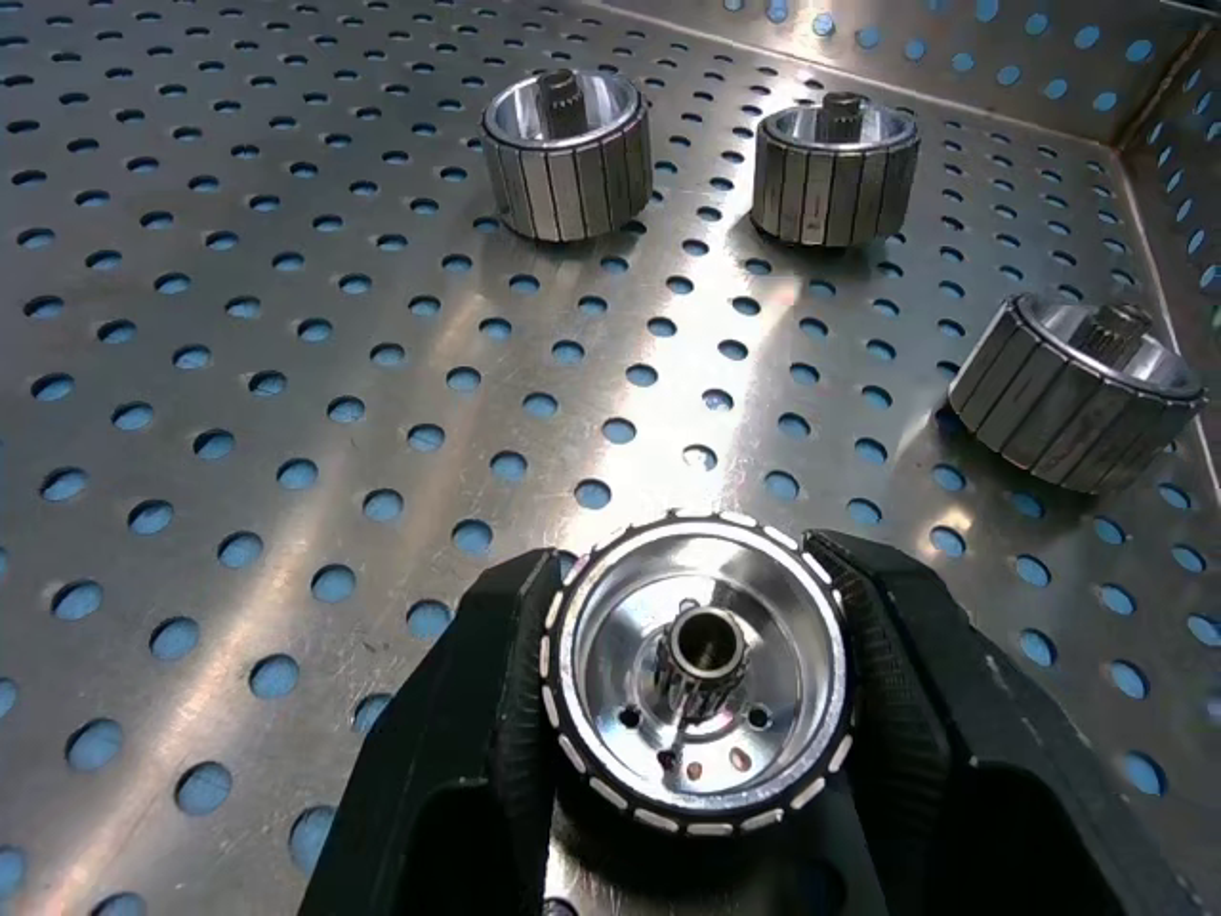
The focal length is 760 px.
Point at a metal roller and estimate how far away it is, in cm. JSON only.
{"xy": [565, 132], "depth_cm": 17.6}
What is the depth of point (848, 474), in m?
0.145
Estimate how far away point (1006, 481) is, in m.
0.148
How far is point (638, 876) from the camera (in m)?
0.090
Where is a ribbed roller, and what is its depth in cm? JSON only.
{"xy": [836, 157], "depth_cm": 16.9}
